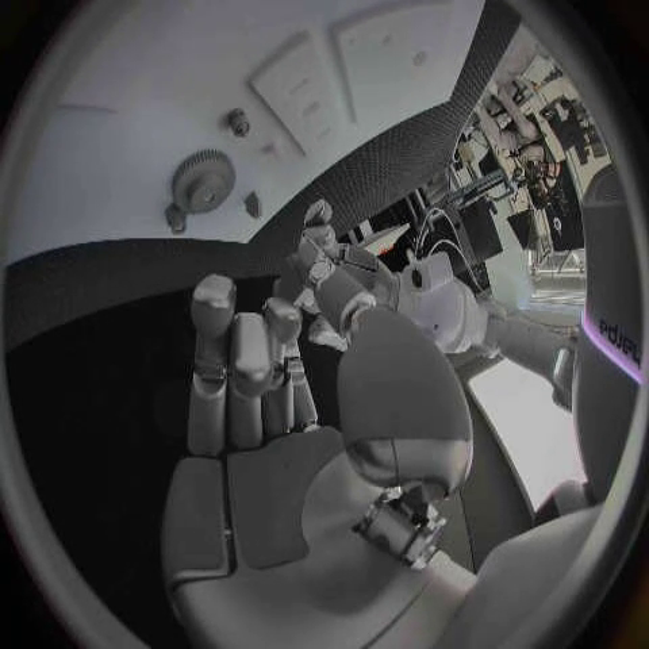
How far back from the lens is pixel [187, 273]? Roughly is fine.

26 centimetres

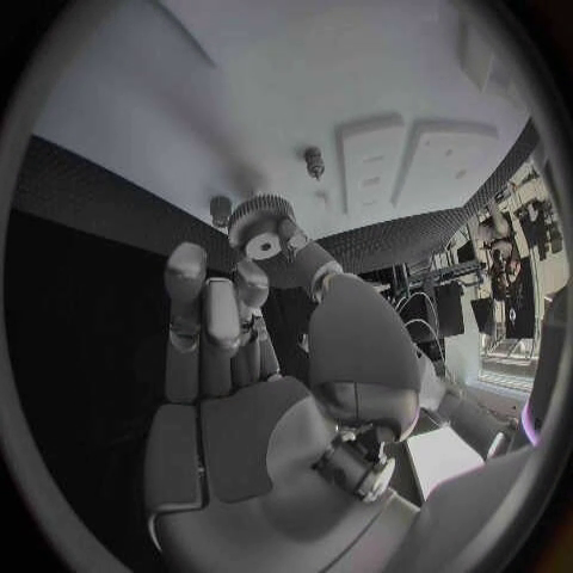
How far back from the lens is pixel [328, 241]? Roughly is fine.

29 centimetres

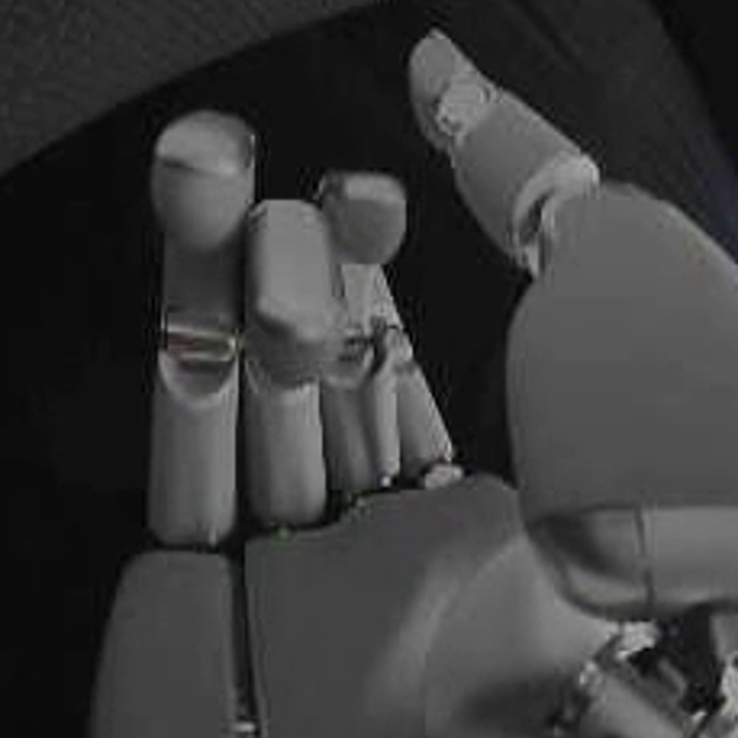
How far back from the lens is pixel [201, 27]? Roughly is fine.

22 centimetres

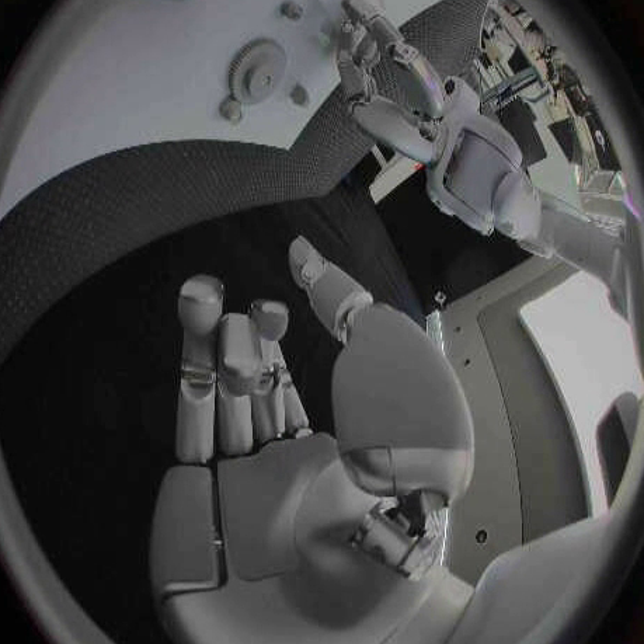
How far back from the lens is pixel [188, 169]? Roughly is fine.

16 centimetres

